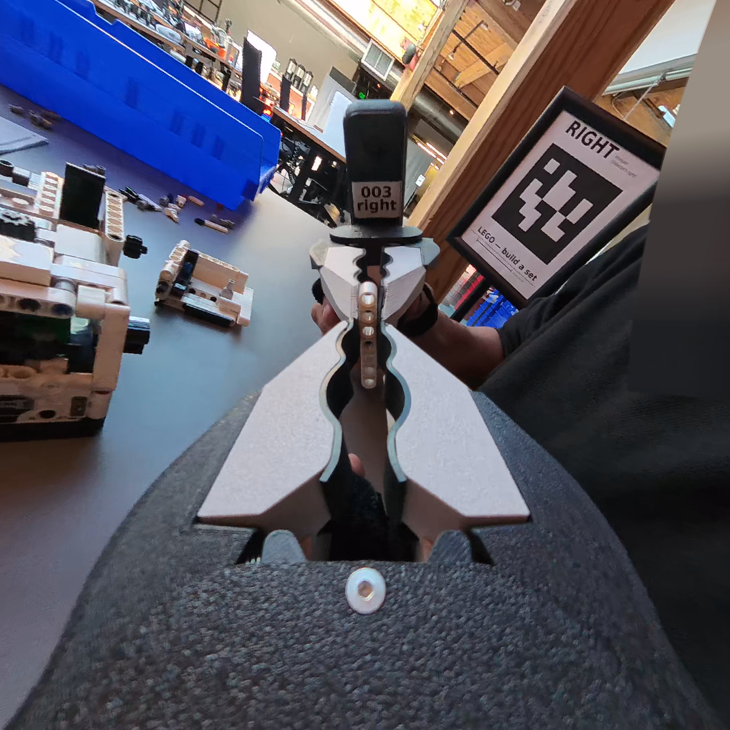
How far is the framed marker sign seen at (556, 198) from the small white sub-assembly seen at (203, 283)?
61.3 centimetres
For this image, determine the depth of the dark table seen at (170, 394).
19.0 centimetres
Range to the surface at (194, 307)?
24.5 centimetres
